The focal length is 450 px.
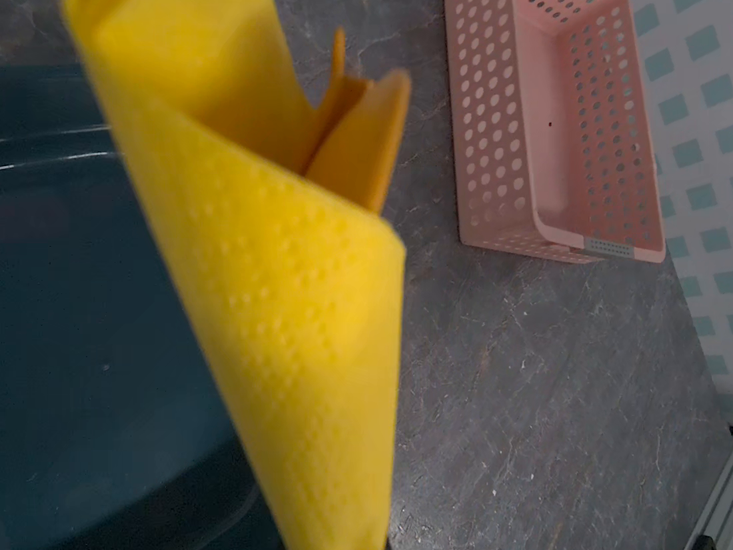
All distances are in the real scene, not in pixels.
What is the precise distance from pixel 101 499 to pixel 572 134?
1.832 feet

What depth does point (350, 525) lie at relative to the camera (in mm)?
60

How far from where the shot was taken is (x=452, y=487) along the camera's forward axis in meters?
0.365

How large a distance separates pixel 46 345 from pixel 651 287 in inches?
26.32

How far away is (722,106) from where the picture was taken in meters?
0.617

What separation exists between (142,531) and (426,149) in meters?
0.342

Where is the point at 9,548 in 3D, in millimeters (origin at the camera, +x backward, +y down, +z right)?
(-195, 120, -168)

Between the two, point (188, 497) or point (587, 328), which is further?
point (587, 328)

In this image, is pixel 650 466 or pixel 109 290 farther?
pixel 650 466

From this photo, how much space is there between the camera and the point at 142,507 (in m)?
0.231

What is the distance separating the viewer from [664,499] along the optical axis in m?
0.551

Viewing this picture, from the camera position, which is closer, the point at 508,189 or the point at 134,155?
the point at 134,155

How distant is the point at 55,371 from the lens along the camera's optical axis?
217mm

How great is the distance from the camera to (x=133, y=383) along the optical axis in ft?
0.779

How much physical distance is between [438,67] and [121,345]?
359 mm

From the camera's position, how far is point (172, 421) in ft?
0.806

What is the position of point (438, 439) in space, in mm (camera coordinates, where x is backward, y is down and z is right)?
(-364, 124, 56)

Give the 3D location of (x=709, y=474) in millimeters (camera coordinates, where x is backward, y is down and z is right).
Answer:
(-628, 249, 453)

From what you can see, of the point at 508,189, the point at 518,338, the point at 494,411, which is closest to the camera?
the point at 508,189

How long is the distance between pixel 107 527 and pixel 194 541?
4.7 centimetres

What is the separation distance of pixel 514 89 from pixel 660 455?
45.7cm

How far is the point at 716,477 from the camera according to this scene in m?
0.640

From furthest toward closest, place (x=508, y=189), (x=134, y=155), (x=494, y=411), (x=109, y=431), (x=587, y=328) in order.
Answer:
(x=587, y=328) > (x=494, y=411) > (x=508, y=189) > (x=109, y=431) > (x=134, y=155)
